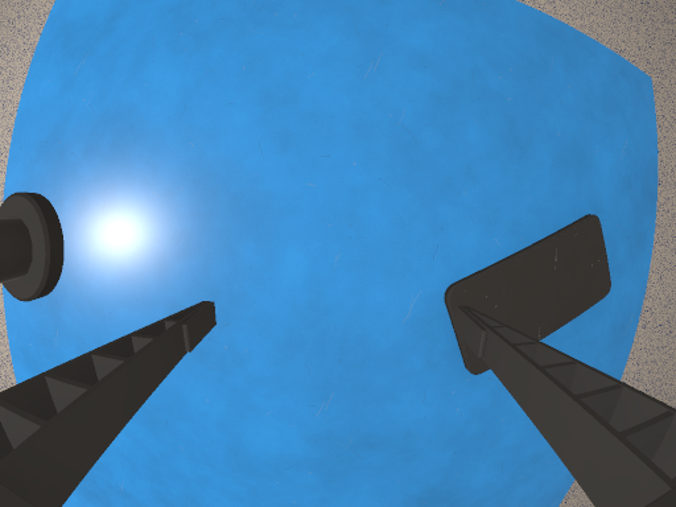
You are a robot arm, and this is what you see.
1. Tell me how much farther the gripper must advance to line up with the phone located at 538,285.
Around 70 mm.
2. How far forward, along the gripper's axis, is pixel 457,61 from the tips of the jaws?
Around 85 mm.
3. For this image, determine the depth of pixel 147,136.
Around 194 mm.
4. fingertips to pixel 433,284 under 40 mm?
No.
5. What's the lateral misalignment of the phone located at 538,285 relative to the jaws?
Right: 146 mm.
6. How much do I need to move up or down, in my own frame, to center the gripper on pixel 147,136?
Up: 98 mm.
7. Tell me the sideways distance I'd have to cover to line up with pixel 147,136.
Left: 132 mm.
